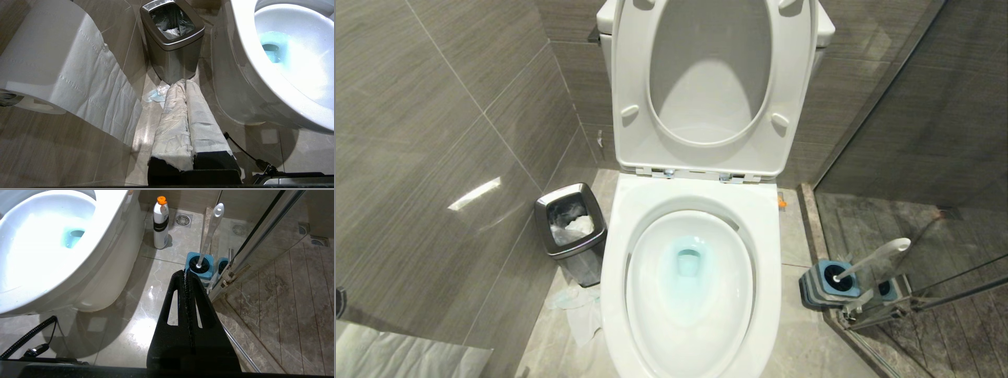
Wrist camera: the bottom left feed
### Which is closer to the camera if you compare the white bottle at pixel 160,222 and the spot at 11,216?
It looks like the spot at 11,216 is nearer.

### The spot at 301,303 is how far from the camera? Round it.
I'd say 30 inches.

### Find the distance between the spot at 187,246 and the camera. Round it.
Estimated at 34 inches.

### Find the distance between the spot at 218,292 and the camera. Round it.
Somewhere near 21 inches.

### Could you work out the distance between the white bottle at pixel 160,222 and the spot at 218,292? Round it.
roughly 15 inches

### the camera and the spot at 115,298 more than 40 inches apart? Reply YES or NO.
NO

